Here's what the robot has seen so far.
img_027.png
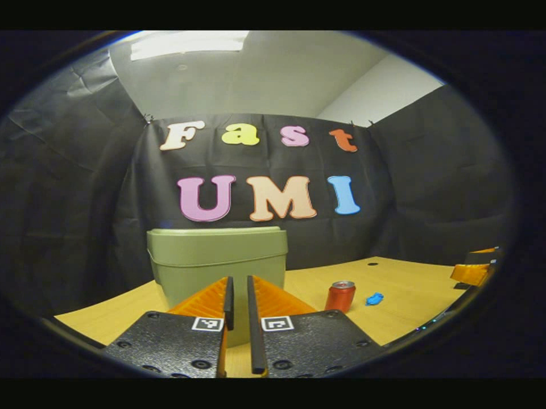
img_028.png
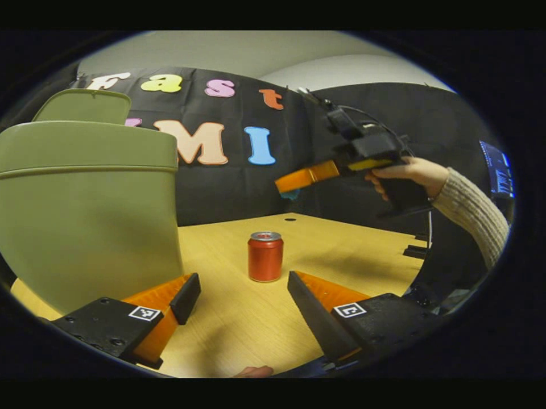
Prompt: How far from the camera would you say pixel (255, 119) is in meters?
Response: 0.917 metres

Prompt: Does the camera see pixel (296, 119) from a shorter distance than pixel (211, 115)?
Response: nope

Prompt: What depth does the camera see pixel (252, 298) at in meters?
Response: 0.244 metres

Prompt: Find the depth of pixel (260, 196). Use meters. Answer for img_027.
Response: 0.918 metres

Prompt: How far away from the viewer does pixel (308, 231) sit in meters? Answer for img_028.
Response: 0.707 metres

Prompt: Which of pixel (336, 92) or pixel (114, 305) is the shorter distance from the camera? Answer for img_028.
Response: pixel (114, 305)

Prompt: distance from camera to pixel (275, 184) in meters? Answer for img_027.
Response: 0.949 metres

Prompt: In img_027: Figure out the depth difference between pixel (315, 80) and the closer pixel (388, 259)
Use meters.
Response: 0.802 metres

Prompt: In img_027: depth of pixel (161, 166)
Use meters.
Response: 0.855 metres

